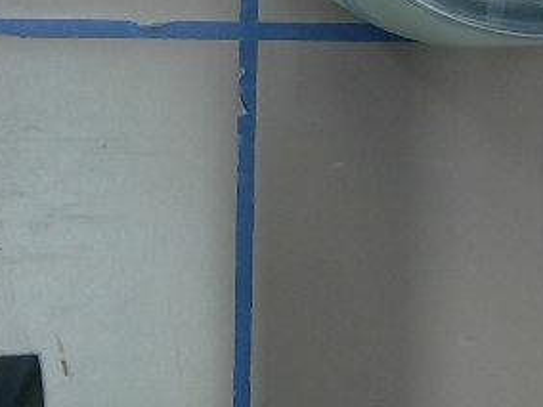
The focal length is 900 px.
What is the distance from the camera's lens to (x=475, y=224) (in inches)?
20.07

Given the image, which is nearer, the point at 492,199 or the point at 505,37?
the point at 505,37

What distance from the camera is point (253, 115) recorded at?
1.606 ft

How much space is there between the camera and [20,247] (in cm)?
49.7

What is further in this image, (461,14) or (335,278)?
(335,278)

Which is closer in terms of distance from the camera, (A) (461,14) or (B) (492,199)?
(A) (461,14)

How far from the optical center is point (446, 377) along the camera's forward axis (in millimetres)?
528

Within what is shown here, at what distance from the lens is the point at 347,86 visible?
0.489m

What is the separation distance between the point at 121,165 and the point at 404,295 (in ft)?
0.578

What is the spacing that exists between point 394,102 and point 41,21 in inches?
7.74

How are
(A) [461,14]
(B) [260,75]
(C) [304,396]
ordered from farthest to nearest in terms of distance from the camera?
(C) [304,396], (B) [260,75], (A) [461,14]

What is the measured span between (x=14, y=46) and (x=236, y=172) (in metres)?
0.138

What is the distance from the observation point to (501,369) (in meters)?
0.529

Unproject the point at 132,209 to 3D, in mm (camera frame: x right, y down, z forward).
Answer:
(-77, 3, 496)

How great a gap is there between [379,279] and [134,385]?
153mm

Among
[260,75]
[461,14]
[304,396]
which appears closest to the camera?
[461,14]

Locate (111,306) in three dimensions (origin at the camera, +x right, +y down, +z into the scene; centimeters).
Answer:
(-9.0, 5.8, 50.7)

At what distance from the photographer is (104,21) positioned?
0.474 meters

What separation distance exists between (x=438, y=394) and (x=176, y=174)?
199mm

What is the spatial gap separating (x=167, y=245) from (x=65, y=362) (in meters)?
0.090

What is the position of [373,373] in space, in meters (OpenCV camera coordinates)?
(0.059, 0.098, 0.525)

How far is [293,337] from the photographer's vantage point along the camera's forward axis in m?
0.517

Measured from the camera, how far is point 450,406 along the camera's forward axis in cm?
53.2
